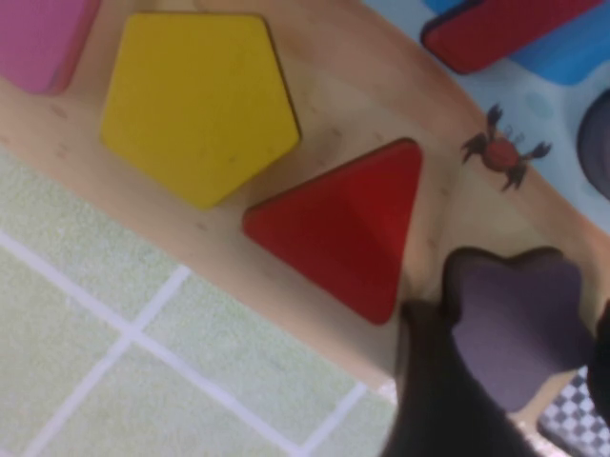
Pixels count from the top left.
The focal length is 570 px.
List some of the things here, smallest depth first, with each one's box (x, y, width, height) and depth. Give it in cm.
- pink block: [0, 0, 100, 93]; 11.0 cm
- yellow pentagon block: [102, 13, 198, 196]; 11.3 cm
- red block: [421, 0, 182, 74]; 11.5 cm
- wooden puzzle board: [0, 0, 610, 387]; 11.8 cm
- red triangle block: [243, 139, 179, 186]; 12.1 cm
- dark round block: [578, 90, 32, 110]; 12.4 cm
- black and white checkerboard: [538, 367, 72, 90]; 14.2 cm

